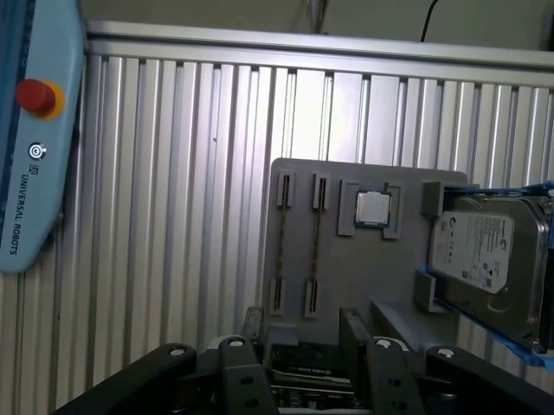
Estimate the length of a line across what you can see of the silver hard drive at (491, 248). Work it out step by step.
Actual size ≈ 10.1 cm
Edge pixels: (490, 328), (492, 194)
Size in the image = sqrt((492 - 490)^2 + (328 - 194)^2) = 134 px
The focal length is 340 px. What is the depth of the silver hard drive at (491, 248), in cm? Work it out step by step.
Depth = focal length * actual size / size in the image = 340 * 10.1 / 134 = 25.6 cm
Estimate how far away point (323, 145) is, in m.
0.361
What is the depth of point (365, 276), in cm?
36.0
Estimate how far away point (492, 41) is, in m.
0.363
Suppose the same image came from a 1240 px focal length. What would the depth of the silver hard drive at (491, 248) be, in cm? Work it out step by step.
Depth = focal length * actual size / size in the image = 1240 * 10.1 / 134 = 93.5 cm
